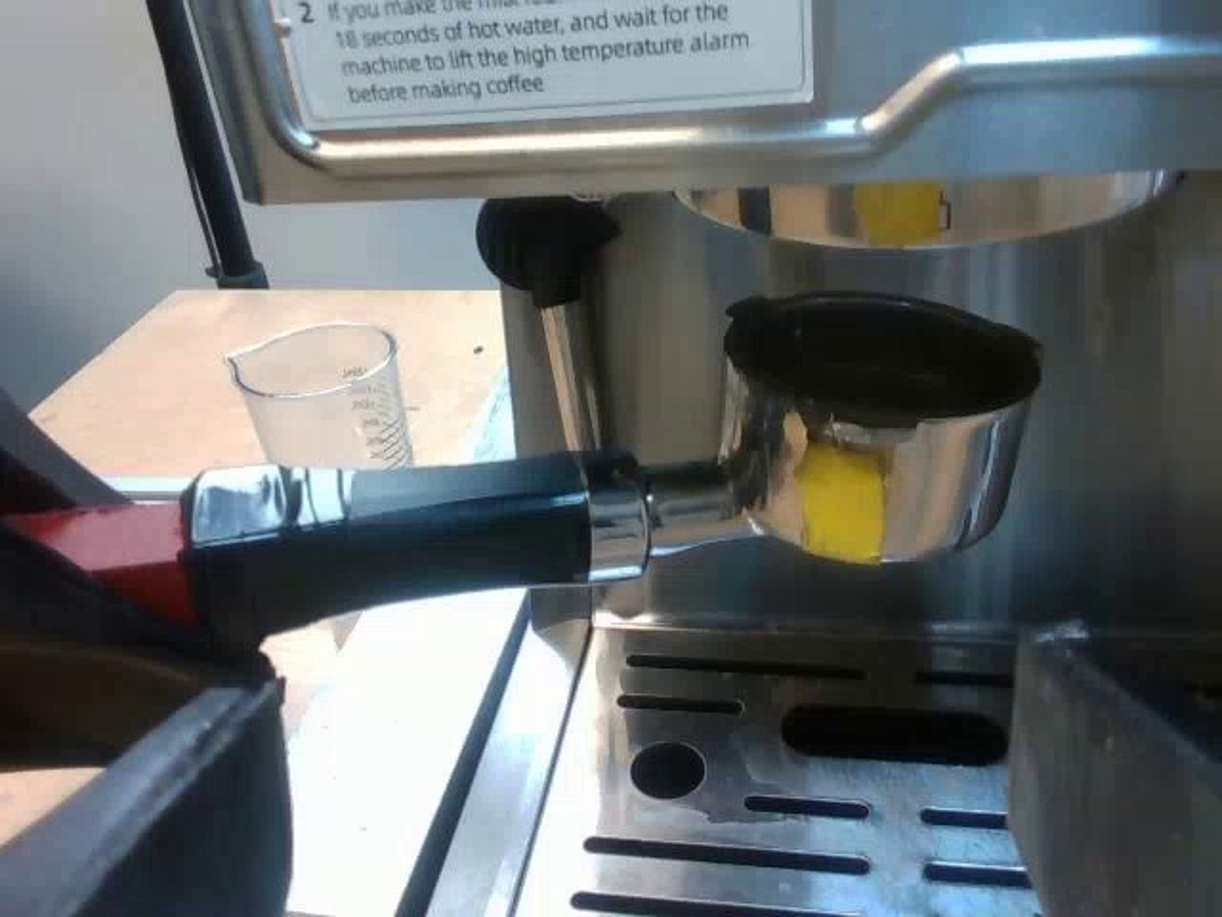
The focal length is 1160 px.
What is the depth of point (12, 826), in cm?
37.6
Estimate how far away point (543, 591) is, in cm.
34.9
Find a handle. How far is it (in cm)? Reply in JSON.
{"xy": [294, 545], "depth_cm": 20.6}
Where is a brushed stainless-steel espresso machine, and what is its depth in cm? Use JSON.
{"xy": [757, 726], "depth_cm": 30.6}
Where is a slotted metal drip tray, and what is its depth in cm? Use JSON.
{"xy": [753, 774], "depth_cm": 29.3}
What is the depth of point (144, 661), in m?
0.200
